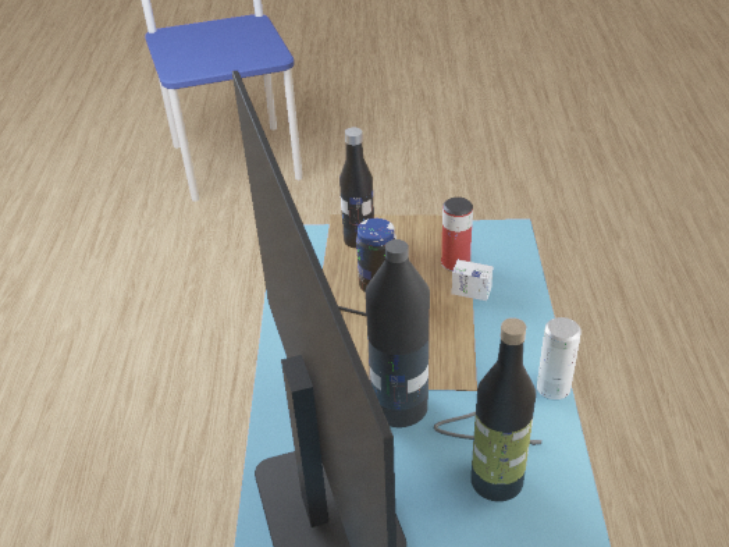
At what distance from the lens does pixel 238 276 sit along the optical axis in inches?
109.52

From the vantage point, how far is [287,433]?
128.5 centimetres

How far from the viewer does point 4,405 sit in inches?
94.15

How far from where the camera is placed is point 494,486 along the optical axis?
115.1 cm

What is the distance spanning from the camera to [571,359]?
1254 mm

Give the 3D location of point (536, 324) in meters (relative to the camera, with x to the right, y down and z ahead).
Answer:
(0.293, 0.087, 1.445)

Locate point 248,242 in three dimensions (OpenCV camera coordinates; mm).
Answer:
(-387, -101, 2916)

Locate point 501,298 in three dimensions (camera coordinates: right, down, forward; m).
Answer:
(0.242, 0.044, 1.500)

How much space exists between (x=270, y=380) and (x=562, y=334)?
46.7 centimetres

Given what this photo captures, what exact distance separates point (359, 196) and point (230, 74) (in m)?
1.472

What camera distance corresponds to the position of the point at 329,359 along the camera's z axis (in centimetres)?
81.0

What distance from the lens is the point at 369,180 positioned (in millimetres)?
1542

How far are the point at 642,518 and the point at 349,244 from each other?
3.381 feet

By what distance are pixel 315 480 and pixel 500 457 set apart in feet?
0.800

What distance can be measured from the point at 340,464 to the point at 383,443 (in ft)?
0.950

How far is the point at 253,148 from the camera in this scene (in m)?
1.032

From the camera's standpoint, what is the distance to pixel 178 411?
7.701 ft
